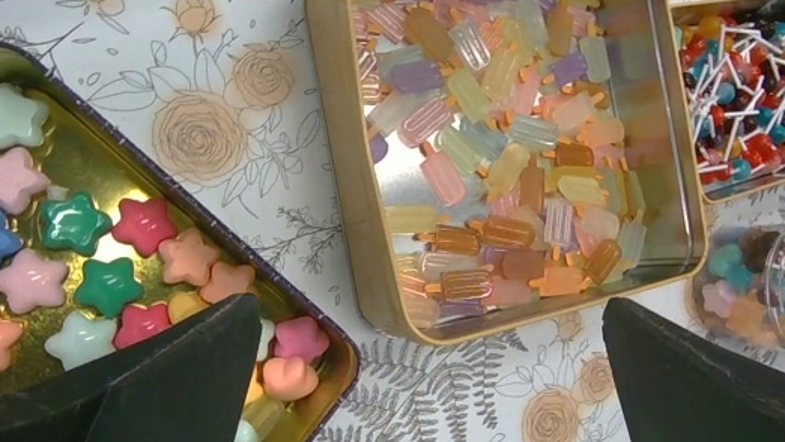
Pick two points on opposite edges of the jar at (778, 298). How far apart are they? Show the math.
True size ≈ 7.4 cm
Endpoints: (778, 226), (778, 346)
Size in the image = 346 - 226 = 120 px
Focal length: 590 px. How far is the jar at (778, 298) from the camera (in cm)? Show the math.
Distance = focal length × true size / size in the image = 590 × 7.4 / 120 = 36.4 cm
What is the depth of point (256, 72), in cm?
27.1
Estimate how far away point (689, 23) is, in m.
0.382
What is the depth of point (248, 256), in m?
0.221
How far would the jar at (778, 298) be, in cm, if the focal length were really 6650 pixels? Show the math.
Distance = focal length × true size / size in the image = 6650 × 7.4 / 120 = 410.1 cm
